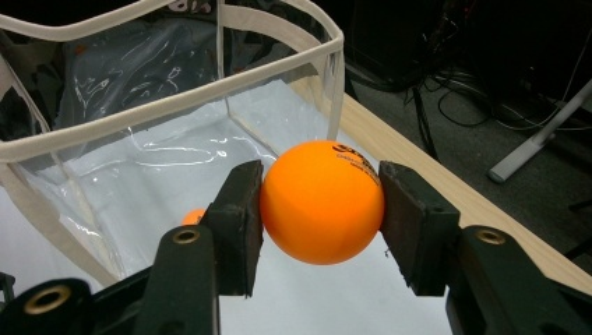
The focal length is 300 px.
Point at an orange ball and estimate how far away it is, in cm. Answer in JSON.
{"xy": [321, 198], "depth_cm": 7.6}
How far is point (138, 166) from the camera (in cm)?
40.2
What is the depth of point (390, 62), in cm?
156.2
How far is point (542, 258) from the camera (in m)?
0.383
